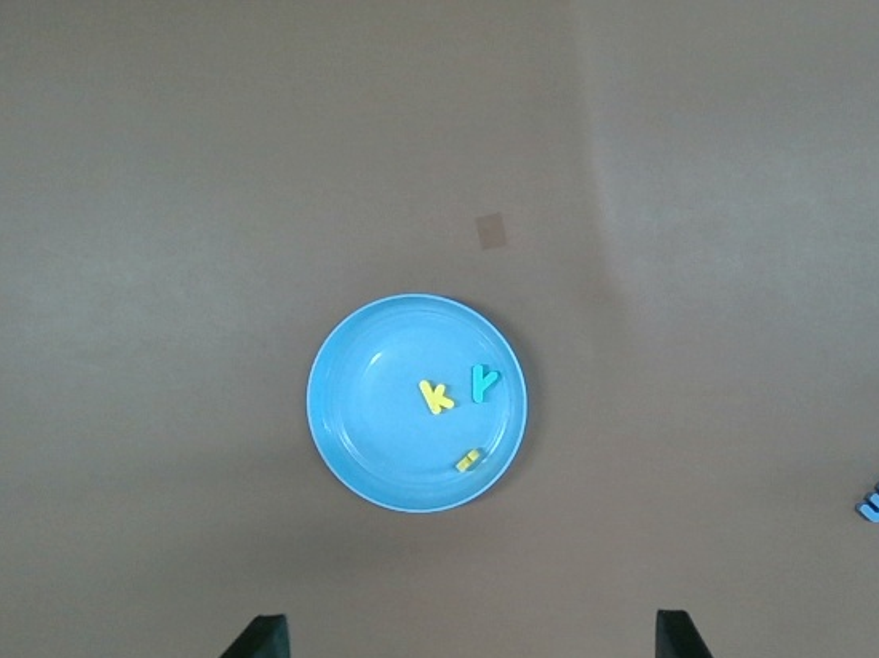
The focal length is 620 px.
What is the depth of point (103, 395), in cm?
58.3
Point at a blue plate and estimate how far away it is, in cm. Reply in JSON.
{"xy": [393, 451], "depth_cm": 57.6}
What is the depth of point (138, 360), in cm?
57.9
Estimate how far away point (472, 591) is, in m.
0.595
